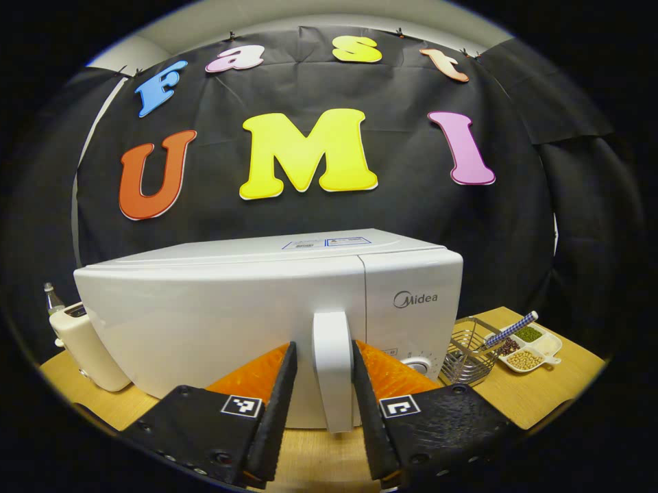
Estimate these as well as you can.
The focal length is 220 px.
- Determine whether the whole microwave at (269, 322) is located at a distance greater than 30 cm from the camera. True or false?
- false
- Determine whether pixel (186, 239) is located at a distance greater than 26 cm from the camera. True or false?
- true
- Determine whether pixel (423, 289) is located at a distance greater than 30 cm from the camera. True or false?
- false
